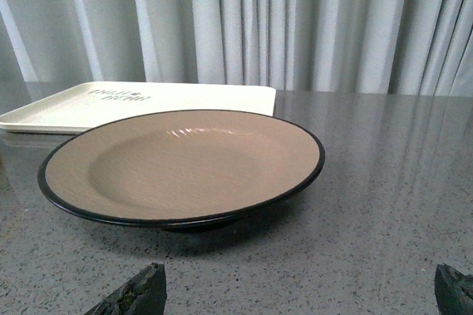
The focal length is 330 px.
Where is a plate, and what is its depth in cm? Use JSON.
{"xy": [176, 169], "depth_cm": 31.0}
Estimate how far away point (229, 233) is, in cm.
25.6
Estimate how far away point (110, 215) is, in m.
0.188
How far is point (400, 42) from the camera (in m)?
0.655
